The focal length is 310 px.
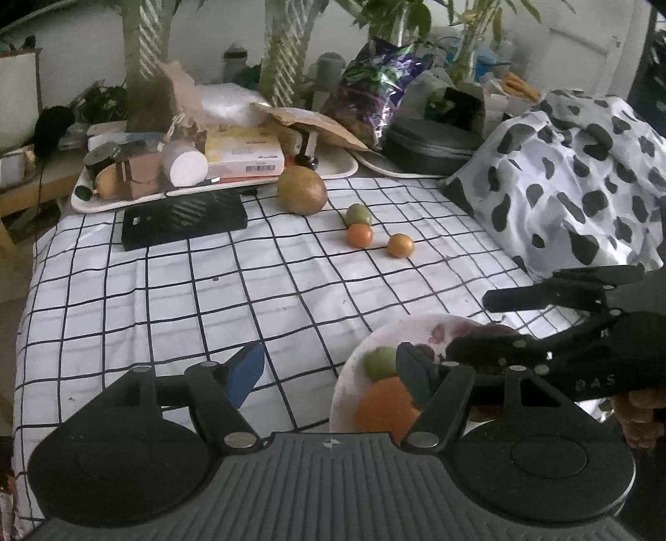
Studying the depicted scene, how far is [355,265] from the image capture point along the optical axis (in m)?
0.327

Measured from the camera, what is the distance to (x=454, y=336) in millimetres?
258

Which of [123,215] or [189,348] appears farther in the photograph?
[123,215]

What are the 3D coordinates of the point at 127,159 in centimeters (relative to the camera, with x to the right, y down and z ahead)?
(-24.0, -13.9, 28.8)

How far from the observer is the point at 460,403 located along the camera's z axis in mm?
71

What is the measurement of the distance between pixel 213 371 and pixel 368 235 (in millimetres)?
263

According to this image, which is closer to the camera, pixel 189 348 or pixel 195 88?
pixel 189 348

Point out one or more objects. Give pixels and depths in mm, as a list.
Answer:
- black flat case (183, 219): 315 mm
- spotted black-and-white cloth (575, 183): 436 mm
- green fruit (380, 361): 214 mm
- white tray (336, 166): 461 mm
- checked cloth (250, 291): 277 mm
- white plate (354, 375): 209 mm

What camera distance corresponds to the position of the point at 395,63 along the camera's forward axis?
0.421 metres

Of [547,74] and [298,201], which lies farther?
[547,74]

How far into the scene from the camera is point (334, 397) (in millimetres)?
189

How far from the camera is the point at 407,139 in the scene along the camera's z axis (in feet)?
1.504

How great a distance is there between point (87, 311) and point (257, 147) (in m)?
0.308

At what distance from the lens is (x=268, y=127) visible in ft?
1.469

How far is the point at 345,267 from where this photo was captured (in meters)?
0.323

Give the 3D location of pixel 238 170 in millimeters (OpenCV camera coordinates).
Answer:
(-124, -142, 386)

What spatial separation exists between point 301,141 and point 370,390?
1.284 feet

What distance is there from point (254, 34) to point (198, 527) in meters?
1.051
